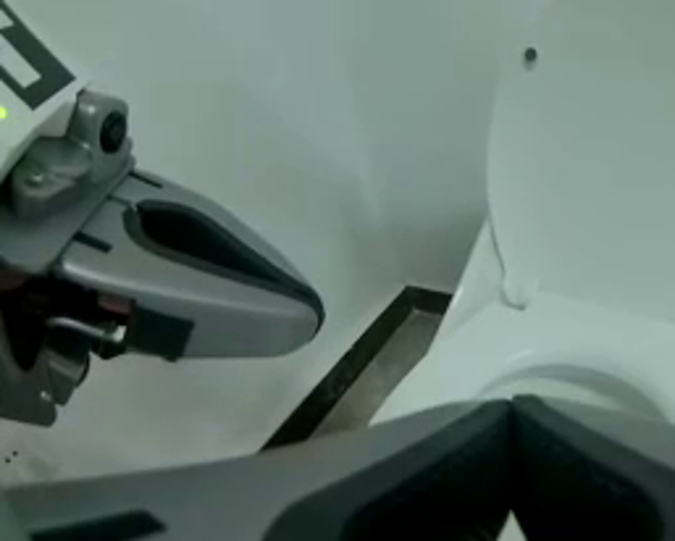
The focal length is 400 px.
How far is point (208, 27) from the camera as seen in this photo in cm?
66.1

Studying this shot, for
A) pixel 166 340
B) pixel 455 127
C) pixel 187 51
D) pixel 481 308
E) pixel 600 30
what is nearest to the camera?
pixel 166 340

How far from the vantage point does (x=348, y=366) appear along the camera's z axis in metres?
1.05

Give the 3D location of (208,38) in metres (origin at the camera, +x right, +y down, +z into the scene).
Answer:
(-0.254, -0.392, 0.669)

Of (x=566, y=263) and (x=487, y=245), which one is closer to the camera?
(x=566, y=263)

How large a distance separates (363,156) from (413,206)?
7.18 inches

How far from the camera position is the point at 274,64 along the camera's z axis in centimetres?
77.4

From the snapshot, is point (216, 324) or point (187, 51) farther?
point (187, 51)

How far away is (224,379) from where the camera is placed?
81.0 centimetres

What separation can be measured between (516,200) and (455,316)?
16.9cm

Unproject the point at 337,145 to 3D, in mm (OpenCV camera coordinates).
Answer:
(-10, -290, 935)

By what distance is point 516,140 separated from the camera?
423 mm

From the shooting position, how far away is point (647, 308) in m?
0.36

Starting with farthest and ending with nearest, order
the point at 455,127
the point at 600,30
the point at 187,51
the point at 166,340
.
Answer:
1. the point at 455,127
2. the point at 187,51
3. the point at 600,30
4. the point at 166,340

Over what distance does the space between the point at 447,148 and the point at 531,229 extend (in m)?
0.46

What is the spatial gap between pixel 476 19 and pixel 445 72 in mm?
133

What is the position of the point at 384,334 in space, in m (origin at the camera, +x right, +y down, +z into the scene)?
(0.128, 0.184, 1.151)

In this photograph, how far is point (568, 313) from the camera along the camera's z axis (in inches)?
16.52

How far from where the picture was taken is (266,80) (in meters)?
0.77

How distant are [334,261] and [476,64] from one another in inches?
22.12

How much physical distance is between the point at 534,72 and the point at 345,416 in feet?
2.84

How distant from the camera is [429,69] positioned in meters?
0.76

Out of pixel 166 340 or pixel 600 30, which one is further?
pixel 600 30
